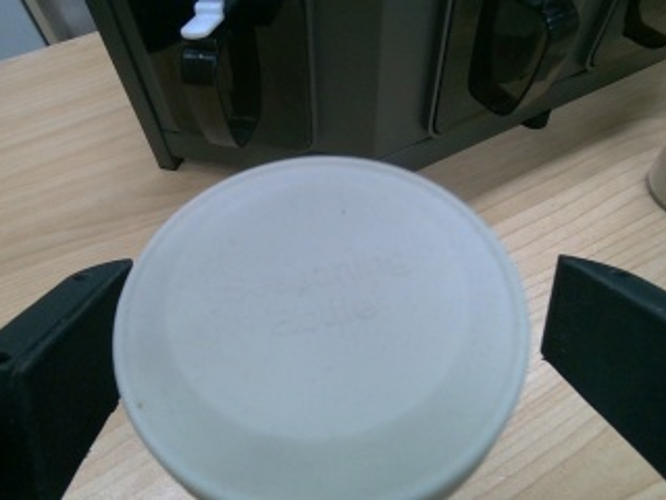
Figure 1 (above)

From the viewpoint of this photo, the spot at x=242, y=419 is 6.8 centimeters away.
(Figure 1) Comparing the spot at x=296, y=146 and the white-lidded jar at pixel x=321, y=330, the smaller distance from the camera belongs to the white-lidded jar at pixel x=321, y=330.
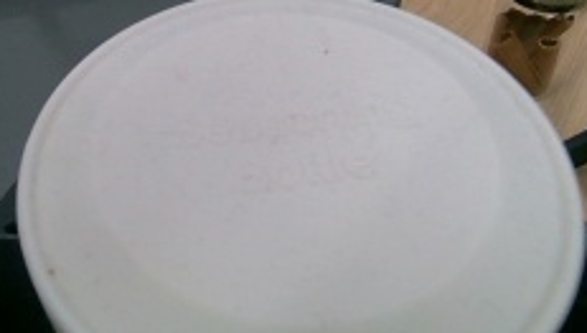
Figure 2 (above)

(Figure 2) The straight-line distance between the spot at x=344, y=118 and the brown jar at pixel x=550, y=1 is 37.3 centimeters.
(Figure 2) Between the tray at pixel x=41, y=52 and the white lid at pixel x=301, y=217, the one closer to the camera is the white lid.
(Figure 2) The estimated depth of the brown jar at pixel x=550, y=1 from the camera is 40.2 centimeters.
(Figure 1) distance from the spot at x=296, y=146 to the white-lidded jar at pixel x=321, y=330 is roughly 17.8 centimeters
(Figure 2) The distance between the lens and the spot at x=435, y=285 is 6.9 centimeters.
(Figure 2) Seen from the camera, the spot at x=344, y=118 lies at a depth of 8.4 centimeters.
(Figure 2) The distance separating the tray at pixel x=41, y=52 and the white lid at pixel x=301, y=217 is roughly 31.6 centimeters.
